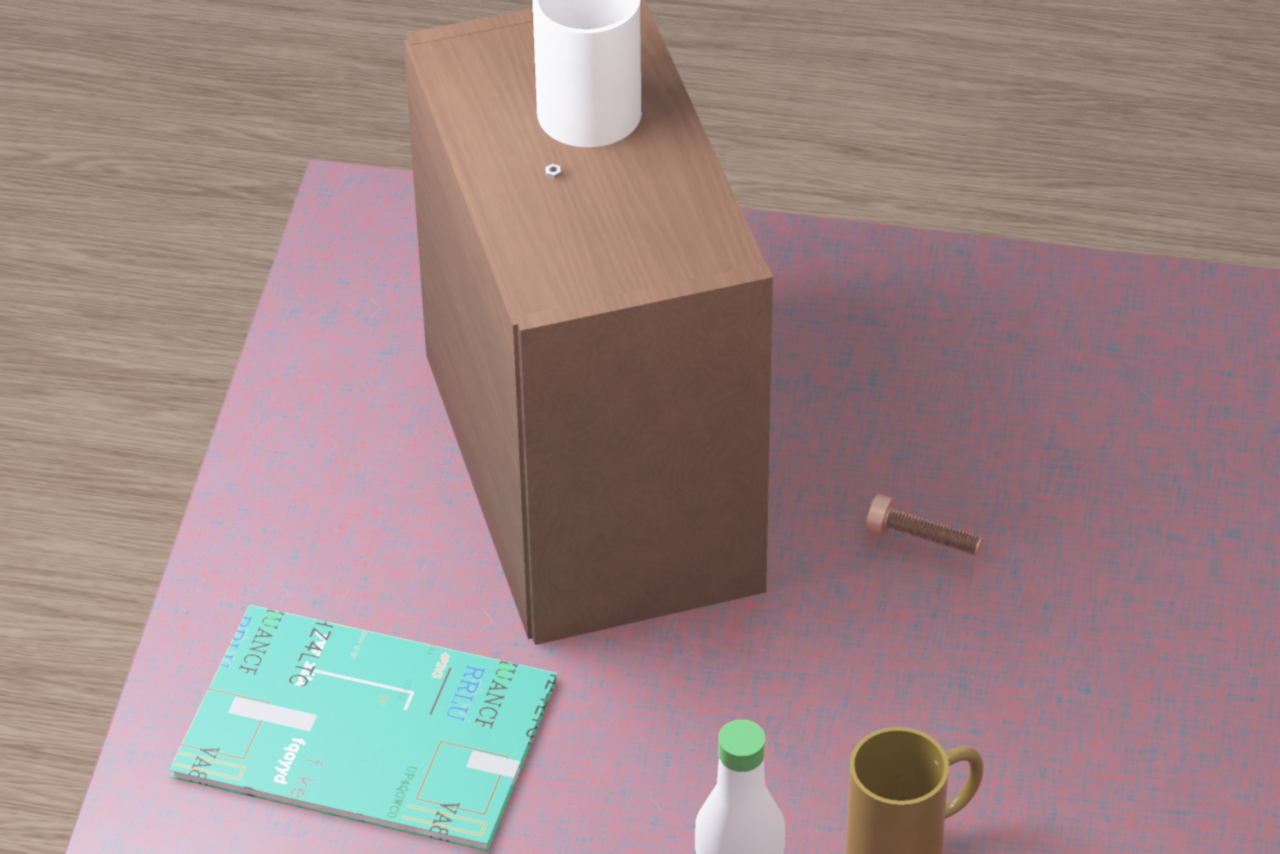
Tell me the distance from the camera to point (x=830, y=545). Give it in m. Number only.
2.90
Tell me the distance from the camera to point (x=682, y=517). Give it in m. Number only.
2.78
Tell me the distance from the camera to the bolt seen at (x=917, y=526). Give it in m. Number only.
2.89
